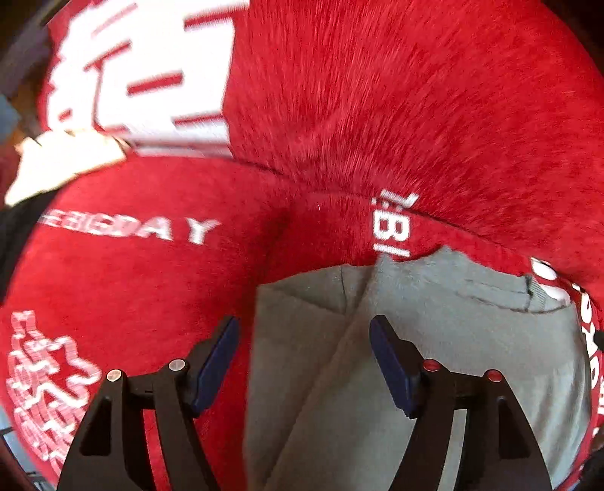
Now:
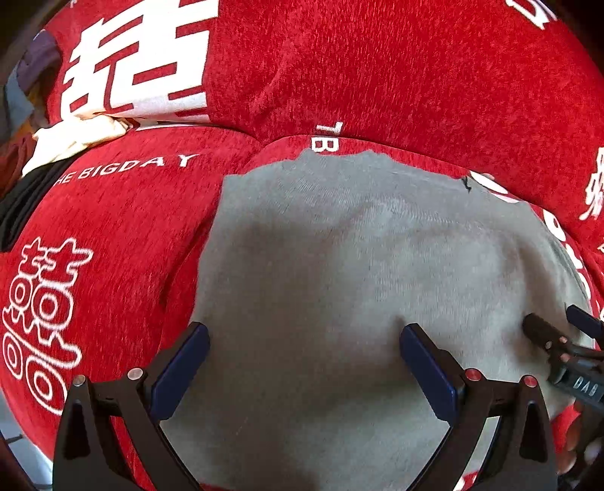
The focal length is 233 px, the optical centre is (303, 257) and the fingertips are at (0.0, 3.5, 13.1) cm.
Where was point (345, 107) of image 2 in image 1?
[429, 180]
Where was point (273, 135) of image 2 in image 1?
[318, 185]
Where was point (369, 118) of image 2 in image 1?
[455, 200]
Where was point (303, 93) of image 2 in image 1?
[377, 151]
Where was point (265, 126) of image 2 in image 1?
[310, 174]
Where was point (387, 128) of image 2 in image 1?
[472, 215]
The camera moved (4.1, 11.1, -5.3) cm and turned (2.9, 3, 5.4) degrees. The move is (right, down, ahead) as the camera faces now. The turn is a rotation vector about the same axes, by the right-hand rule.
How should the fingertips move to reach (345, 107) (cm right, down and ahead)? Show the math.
In image 1: (429, 180)
Lens distortion: too large to triangulate
Depth by eye ≈ 22.9 cm
Right of the camera ≈ 4.9 cm
Down from the camera ≈ -17.7 cm
From the fingertips = (right, down, depth) - fingertips = (4.9, -17.7, 22.9) - (0.0, 3.5, 13.1) = (4.9, -21.2, 9.8) cm
If I closed now, would that point be between the fingertips? no
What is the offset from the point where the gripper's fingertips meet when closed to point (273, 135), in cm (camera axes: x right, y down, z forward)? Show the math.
In image 1: (318, 185)
Lens distortion: too large to triangulate
Depth by eye ≈ 29.2 cm
Right of the camera ≈ -4.3 cm
Down from the camera ≈ -17.2 cm
From the fingertips = (right, down, depth) - fingertips = (-4.3, -17.2, 29.2) - (0.0, 3.5, 13.1) = (-4.3, -20.7, 16.1) cm
If I closed now, would that point be between the fingertips? no
